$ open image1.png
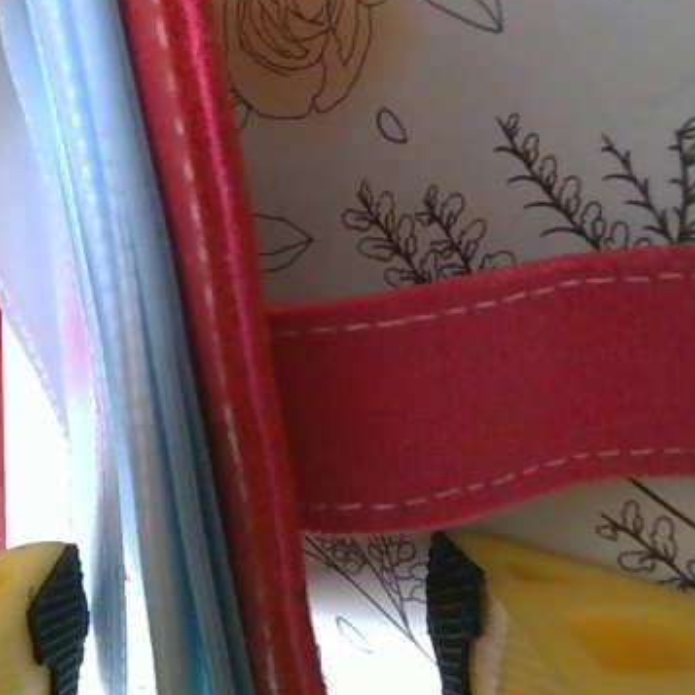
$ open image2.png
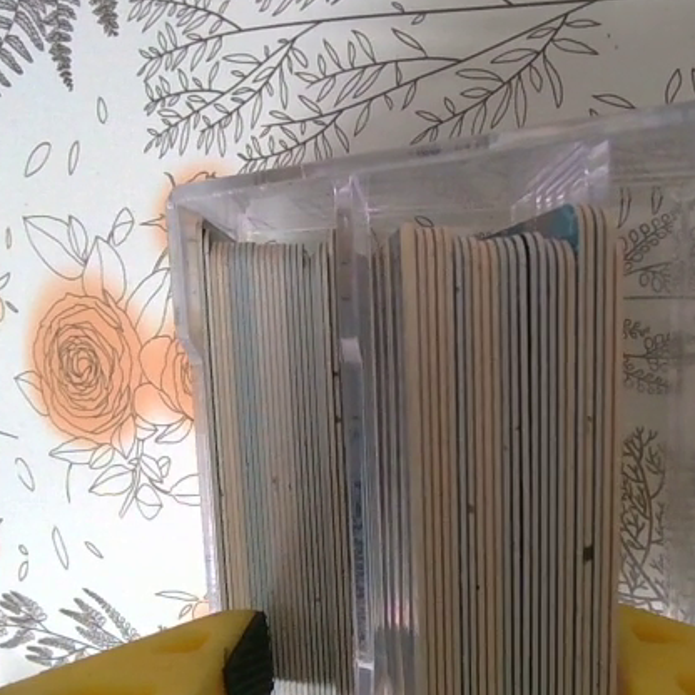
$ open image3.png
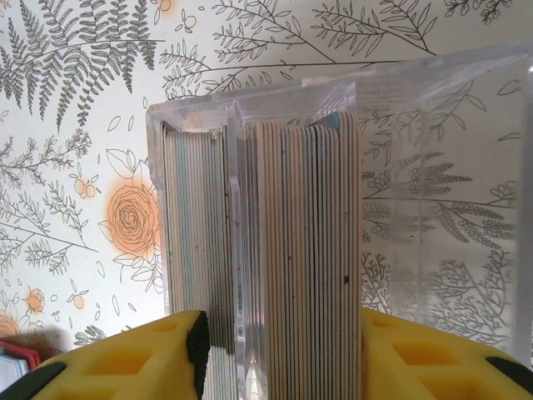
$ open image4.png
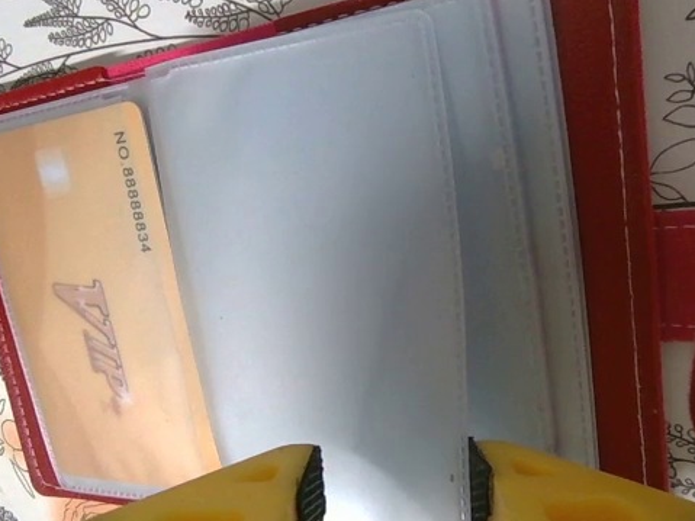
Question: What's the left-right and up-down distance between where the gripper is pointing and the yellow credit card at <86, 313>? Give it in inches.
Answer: Move the gripper 2.8 inches to the left and 0.1 inches up.

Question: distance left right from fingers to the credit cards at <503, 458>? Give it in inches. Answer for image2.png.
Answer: For the credit cards at <503, 458>: 0.3 inches to the right.

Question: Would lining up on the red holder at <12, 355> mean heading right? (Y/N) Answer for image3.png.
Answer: N

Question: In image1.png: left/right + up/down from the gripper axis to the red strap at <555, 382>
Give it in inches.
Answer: I'd say 1.1 inches to the right and 1.2 inches up.

